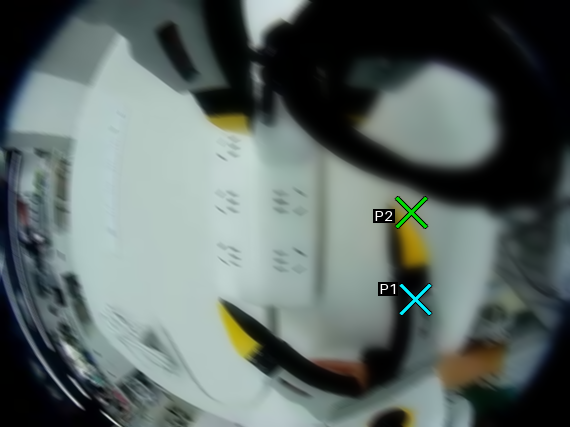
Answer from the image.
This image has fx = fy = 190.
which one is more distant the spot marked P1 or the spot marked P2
It's the spot marked P2.
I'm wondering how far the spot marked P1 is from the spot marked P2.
Approximately 81 mm.
